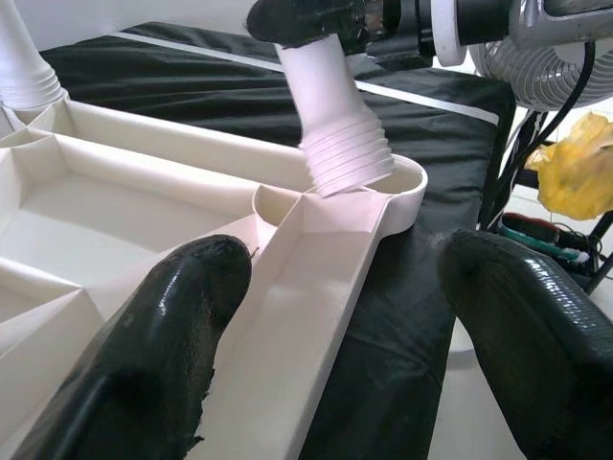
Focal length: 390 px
As far as I can tell, the surface at (491, 103) is 48.9 cm from the camera.
Between the surface at (544, 313) and the yellow bag at (579, 164), the one that lies farther from the camera is the yellow bag at (579, 164).
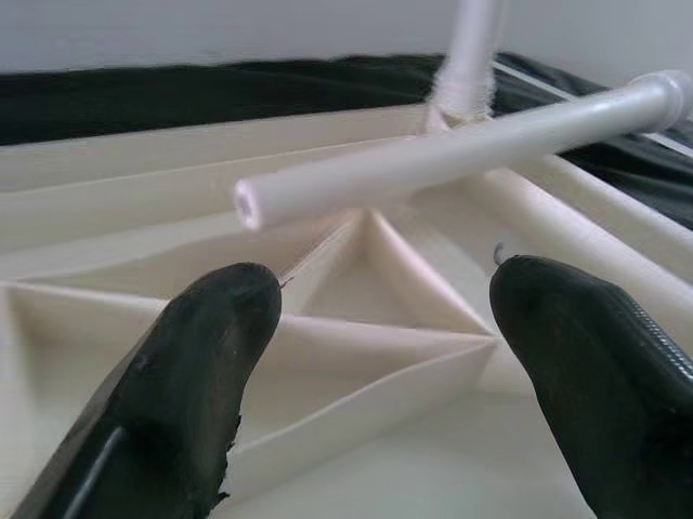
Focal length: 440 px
As far as I can tell, the surface at (166, 360) is 6.1 cm from the camera.
Between the surface at (371, 208) and the surface at (191, 309), the one that lies farther from the camera is the surface at (371, 208).
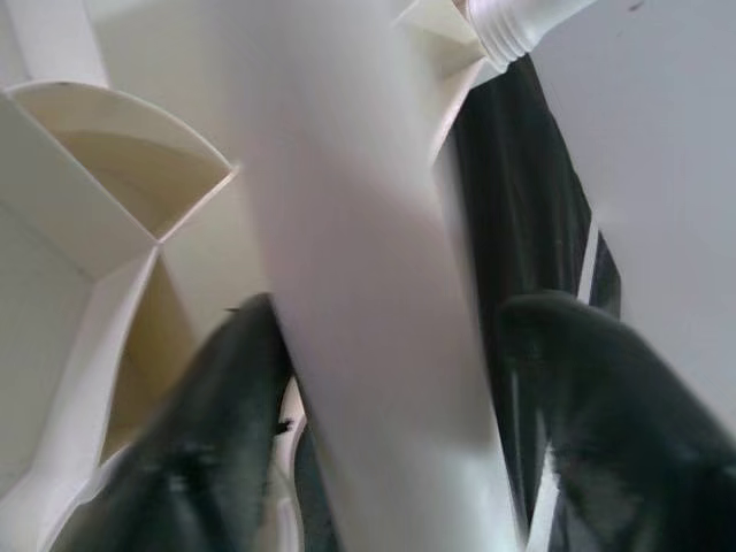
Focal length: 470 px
As far as I can tell, the surface at (561, 501) is 7.0 cm from the camera.
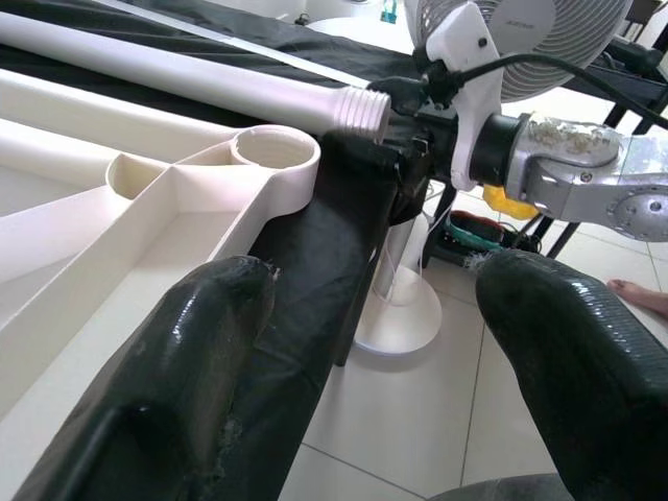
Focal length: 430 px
As far as I can tell, the surface at (386, 464) is 86.9 cm from the camera.
